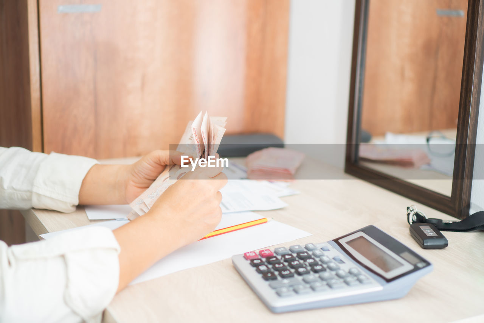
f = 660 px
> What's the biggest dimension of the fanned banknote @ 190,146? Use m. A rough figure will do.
Maybe 0.14 meters.
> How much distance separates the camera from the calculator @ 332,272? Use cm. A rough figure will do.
About 57 centimeters from the camera.
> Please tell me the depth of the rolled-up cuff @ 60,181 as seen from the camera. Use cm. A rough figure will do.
I'd say 74 centimeters.
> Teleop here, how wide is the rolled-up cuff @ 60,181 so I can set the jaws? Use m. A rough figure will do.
About 0.07 meters.
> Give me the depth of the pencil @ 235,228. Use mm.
I'd say 693 millimeters.
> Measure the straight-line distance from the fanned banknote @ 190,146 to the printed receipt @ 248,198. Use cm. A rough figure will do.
That's roughly 12 centimeters.
